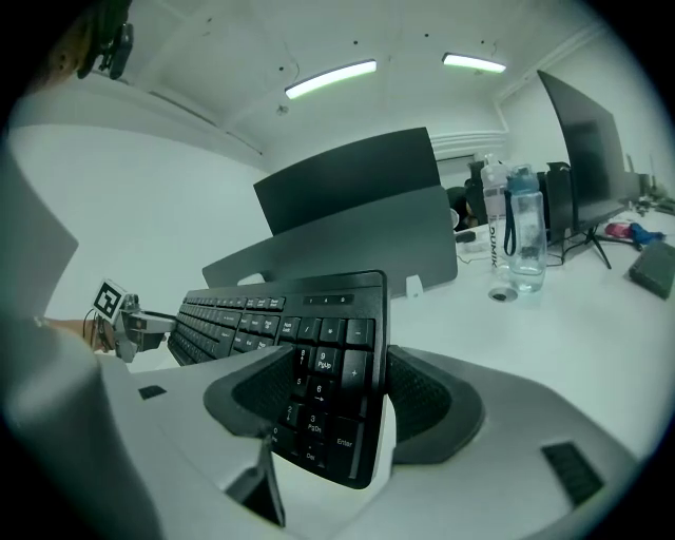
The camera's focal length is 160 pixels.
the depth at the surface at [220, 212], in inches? The camera is 60.8 in from the surface at [220, 212].
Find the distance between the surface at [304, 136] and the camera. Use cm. Roughly 260.5 cm.
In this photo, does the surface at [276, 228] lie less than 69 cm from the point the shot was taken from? yes
